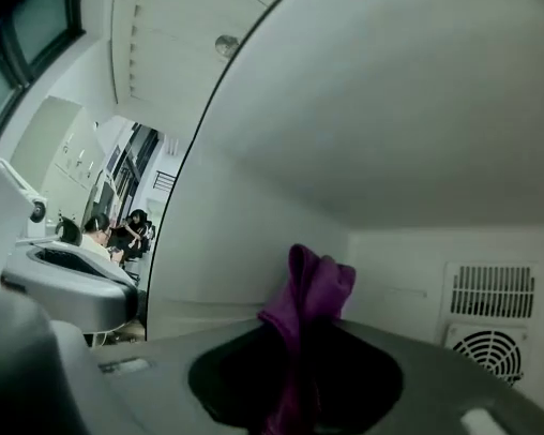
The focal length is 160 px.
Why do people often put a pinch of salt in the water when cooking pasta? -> It seasons the pasta as it cooks.
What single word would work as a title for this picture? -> Cloth
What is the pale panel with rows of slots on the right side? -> A vent grille
Estimate depth: the spot at pixel <428, 271>. -> 11.1 cm
Would you say the spot at pixel <252, 309> is behind the purple cloth @ <311, 281>, depth-wise, from the camera's view? -> yes
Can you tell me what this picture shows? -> A wrist or gripper camera view shows a bunched purple cloth in front of a pale wall, with people seated in a room off to the left.
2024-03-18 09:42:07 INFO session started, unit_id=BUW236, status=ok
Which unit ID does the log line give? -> BUW236
